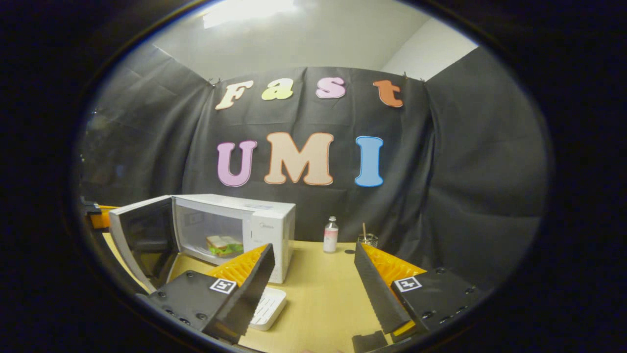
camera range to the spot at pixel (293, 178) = 80 cm
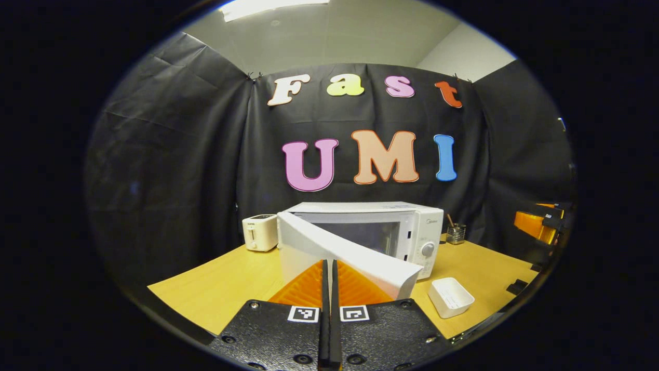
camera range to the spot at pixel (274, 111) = 92 cm
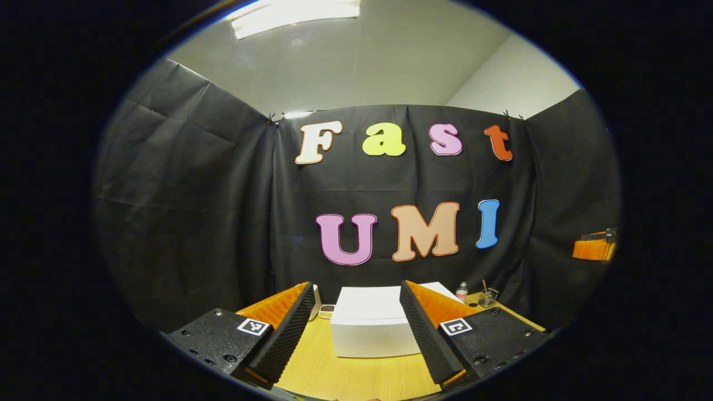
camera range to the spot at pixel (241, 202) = 73 cm
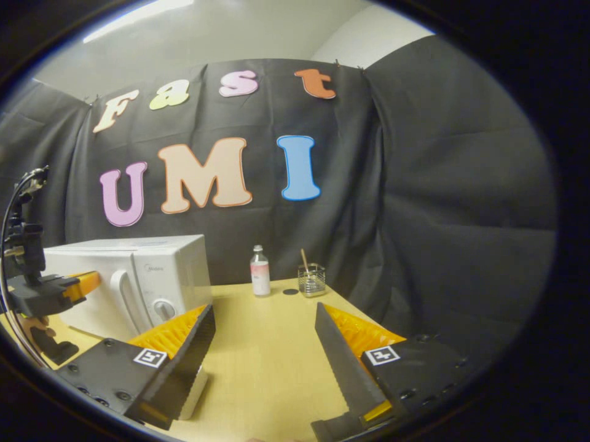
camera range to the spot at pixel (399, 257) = 83 cm
